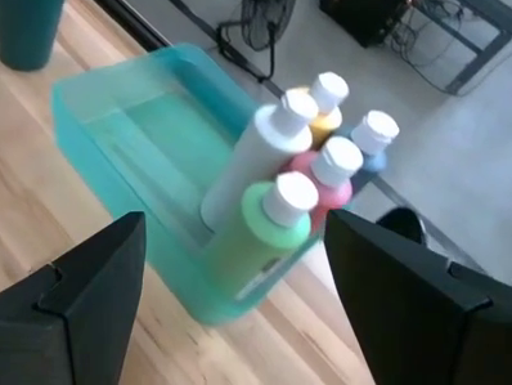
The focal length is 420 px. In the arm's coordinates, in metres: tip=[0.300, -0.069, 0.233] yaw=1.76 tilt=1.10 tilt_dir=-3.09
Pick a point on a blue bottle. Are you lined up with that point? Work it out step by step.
Blue bottle: at (373, 134)
Spot straight below the gripper: below the picture
Error right in the picture ≈ 0.148 m
Error up in the picture ≈ 0.162 m
Picture right, in the arm's axes = (cos(yaw), sin(yaw)) = (cos(1.76), sin(1.76)) = (-0.188, 0.982)
Picture up, in the arm's axes = (-sin(yaw), cos(yaw)) = (-0.982, -0.188)
Move = error right · picture right + error up · picture up = 0.148 · (-0.188, 0.982) + 0.162 · (-0.982, -0.188) = (-0.187, 0.115) m
Goal = tip + move = (0.300, -0.069) + (-0.187, 0.115) = (0.113, 0.046) m
Distance to move = √((-0.187)² + 0.115²) = 0.220 m
Lined up (within 0.02 m)? 0.220 ≥ 0.02, so no
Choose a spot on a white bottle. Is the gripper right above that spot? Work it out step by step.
White bottle: at (277, 138)
Spot straight below the gripper: below the picture
Error right in the picture ≈ 0.076 m
Error up in the picture ≈ 0.157 m
Picture right, in the arm's axes = (cos(yaw), sin(yaw)) = (cos(1.76), sin(1.76)) = (-0.188, 0.982)
Picture up, in the arm's axes = (-sin(yaw), cos(yaw)) = (-0.982, -0.188)
Move = error right · picture right + error up · picture up = 0.076 · (-0.188, 0.982) + 0.157 · (-0.982, -0.188) = (-0.168, 0.045) m
Goal = tip + move = (0.300, -0.069) + (-0.168, 0.045) = (0.132, -0.024) m
Distance to move = √((-0.168)² + 0.045²) = 0.174 m
Lined up (within 0.02 m)? 0.174 ≥ 0.02, so no
